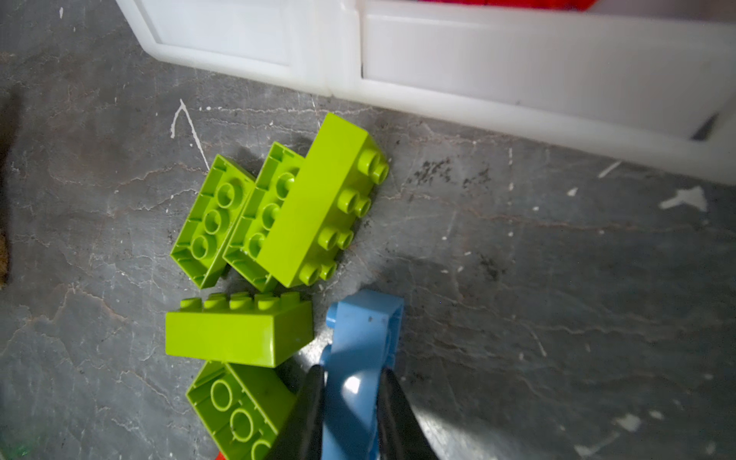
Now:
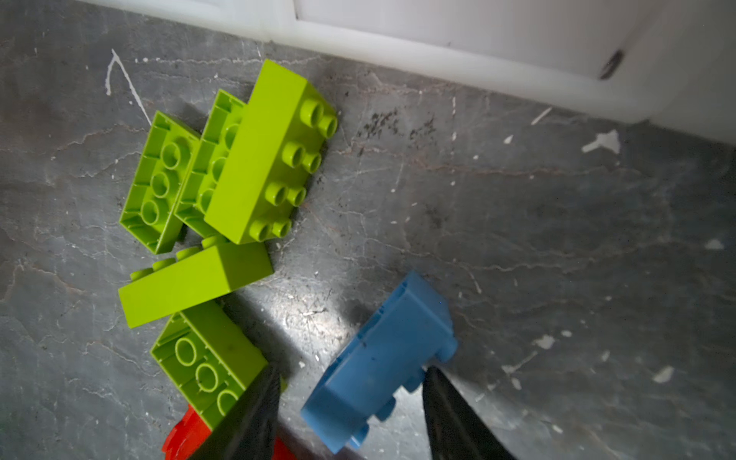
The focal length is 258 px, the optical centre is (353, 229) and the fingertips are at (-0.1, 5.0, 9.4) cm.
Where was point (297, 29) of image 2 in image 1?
[360, 87]
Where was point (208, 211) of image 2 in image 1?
[260, 253]
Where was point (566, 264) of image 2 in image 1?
[650, 331]
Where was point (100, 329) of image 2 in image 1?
[136, 358]
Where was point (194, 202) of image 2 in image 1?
[241, 245]
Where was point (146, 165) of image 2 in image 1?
[201, 202]
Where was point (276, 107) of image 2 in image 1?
[336, 157]
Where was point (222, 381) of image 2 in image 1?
[257, 430]
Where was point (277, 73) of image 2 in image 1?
[339, 126]
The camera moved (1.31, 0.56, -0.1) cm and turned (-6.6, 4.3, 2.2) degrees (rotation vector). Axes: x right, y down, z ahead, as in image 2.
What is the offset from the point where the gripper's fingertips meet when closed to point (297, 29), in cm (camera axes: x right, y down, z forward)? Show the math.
Match in image 1: (360, 87)
Lens distortion: small
With the camera's turn undone = (360, 87) rotated by (6.6, -4.3, -2.2) degrees = (334, 45)
Disparity in x = 334 - 297 = 37 px
Pixels from centre = 334 - 353 = -19 px
Depth = (focal length × move right - pixels from centre × move ahead) / disparity = (258 × 1.31 - (-19) × (-0.1)) / 37 = (337.98 - 1.9) / 37 = 336.08 / 37 = 9.1 cm
Right of the camera ≈ -2.0 cm
Down from the camera ≈ -6.6 cm
From the fingertips = (right, down, depth) - fingertips = (-2.0, -6.6, 9.1) - (-0.1, 5.0, 9.4) = (-1.9, -11.6, -0.3) cm
Between the fingers? no
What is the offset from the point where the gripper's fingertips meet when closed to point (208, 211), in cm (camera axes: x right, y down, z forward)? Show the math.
Match in image 1: (260, 253)
Lens distortion: small
With the camera's turn undone = (260, 253) rotated by (6.6, -4.3, -2.2) degrees = (238, 227)
Disparity in x = 238 - 208 = 30 px
Pixels from centre = 238 - 353 = -115 px
Depth = (focal length × move right - pixels from centre × move ahead) / disparity = (258 × 1.31 - (-115) × (-0.1)) / 30 = (337.98 - 11.5) / 30 = 326.48 / 30 = 10.9 cm
Right of the camera = (x - centre x) × depth / focal length = (208 - 353) × 10.9 / 258 = -6.1 cm
Down from the camera = (y - centre y) × depth / focal length = (211 - 229) × 10.9 / 258 = -0.8 cm
From the fingertips = (right, down, depth) - fingertips = (-6.1, -0.8, 10.9) - (-0.1, 5.0, 9.4) = (-6.0, -5.8, 1.5) cm
Between the fingers? no
